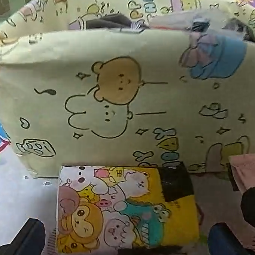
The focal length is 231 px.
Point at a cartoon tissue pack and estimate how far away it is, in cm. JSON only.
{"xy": [126, 208], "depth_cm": 11.2}
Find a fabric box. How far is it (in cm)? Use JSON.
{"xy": [153, 106], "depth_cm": 10.2}
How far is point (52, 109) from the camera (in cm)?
9.6
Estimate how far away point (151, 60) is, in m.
0.082
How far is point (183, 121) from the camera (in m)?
0.111
